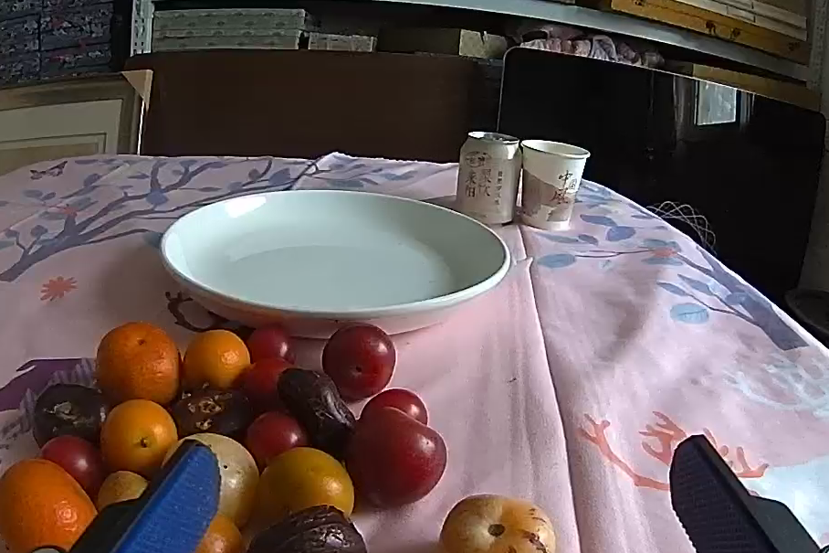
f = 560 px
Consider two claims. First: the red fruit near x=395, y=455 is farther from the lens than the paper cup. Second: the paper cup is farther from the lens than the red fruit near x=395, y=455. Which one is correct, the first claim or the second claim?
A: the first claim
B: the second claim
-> B
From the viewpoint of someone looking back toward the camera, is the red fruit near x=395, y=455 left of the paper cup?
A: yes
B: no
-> B
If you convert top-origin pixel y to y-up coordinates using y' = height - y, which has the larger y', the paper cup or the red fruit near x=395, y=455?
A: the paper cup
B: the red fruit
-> A
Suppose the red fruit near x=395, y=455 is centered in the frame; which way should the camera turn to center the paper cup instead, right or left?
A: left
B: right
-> B
